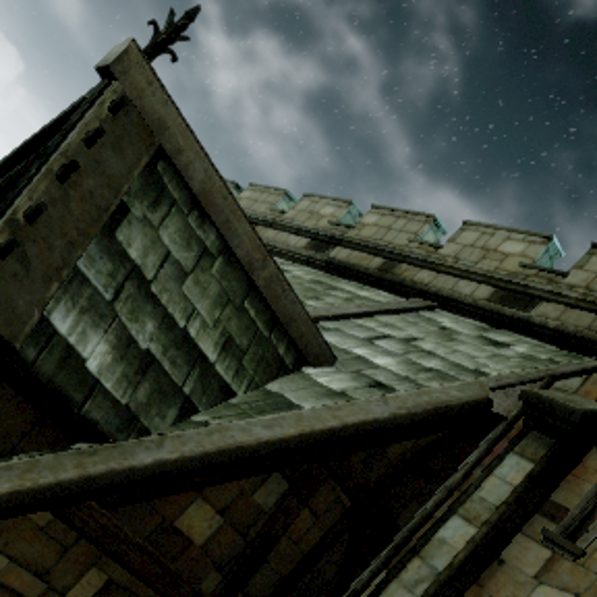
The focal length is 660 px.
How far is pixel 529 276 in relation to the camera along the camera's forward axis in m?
13.6

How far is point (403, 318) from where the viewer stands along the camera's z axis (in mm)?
13414

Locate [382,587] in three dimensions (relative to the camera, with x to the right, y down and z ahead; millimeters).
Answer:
(970, 3381, 7473)

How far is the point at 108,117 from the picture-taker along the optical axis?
7.13m

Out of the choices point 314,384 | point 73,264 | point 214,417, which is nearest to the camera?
point 73,264

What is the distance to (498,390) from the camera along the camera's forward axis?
9135 mm

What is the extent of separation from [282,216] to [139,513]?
14333 millimetres

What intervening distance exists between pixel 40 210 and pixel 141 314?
5.45 feet

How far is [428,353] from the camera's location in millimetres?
11254

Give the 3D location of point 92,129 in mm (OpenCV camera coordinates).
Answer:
(-2134, -1682, 6918)

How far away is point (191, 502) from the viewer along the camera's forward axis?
6.93 metres

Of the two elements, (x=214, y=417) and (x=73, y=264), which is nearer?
(x=73, y=264)

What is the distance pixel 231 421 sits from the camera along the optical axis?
24.2 ft

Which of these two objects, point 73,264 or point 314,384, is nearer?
point 73,264

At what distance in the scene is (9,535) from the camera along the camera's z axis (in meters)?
5.71

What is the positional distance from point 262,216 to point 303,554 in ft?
44.2

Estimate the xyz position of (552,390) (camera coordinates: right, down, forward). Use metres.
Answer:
(3.05, 1.19, 8.50)

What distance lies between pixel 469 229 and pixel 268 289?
306 inches

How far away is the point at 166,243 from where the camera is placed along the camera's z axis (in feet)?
25.6

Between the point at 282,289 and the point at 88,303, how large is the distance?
3207mm

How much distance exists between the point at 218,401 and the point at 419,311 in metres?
6.84

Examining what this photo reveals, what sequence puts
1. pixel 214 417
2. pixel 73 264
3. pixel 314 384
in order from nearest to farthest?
pixel 73 264
pixel 214 417
pixel 314 384
